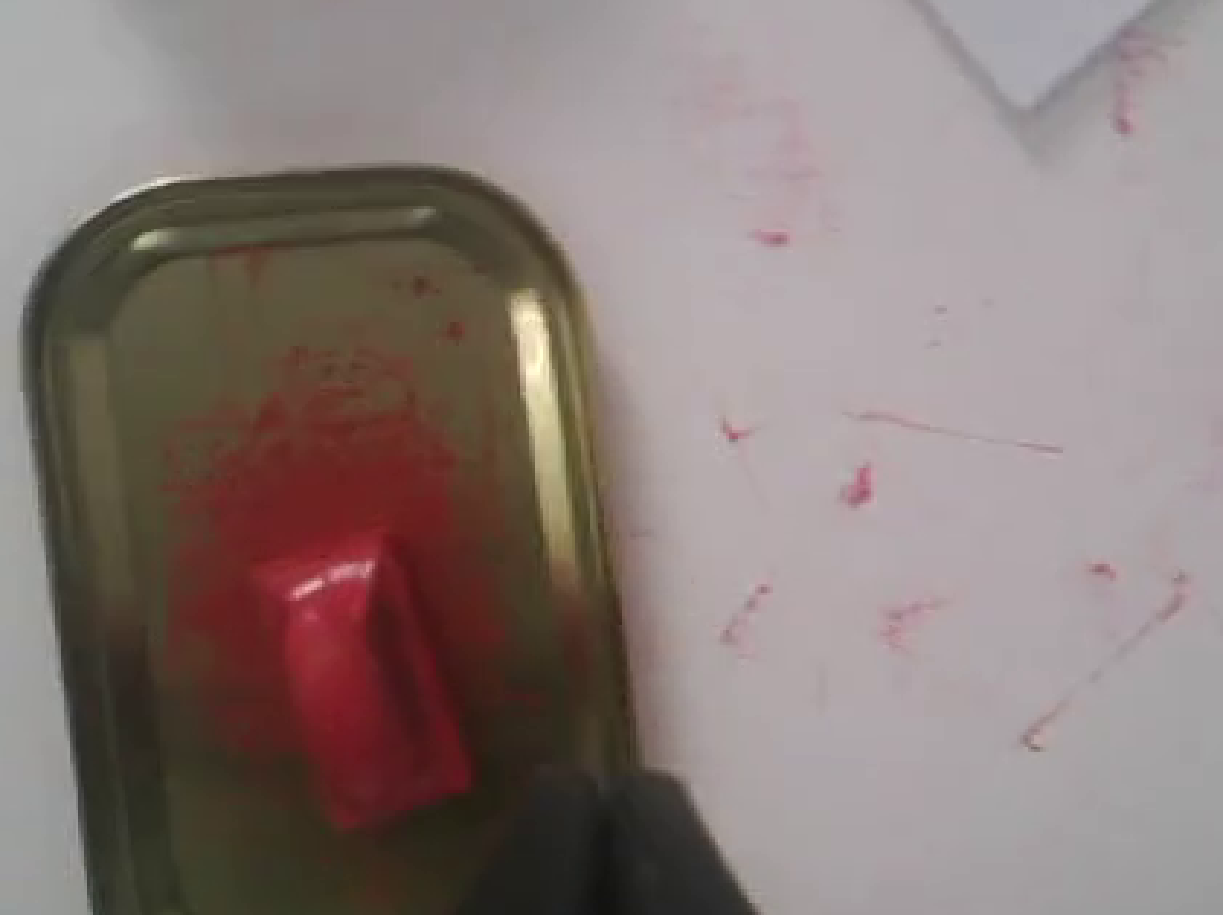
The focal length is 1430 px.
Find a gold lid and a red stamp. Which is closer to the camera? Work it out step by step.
Gold lid: at (149, 309), depth ~ 22.6 cm
Red stamp: at (358, 675), depth ~ 20.5 cm
Compare the depths: 20.5 < 22.6
Closer: red stamp
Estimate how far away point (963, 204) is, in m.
0.255
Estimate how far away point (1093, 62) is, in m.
0.259
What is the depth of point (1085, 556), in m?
0.255
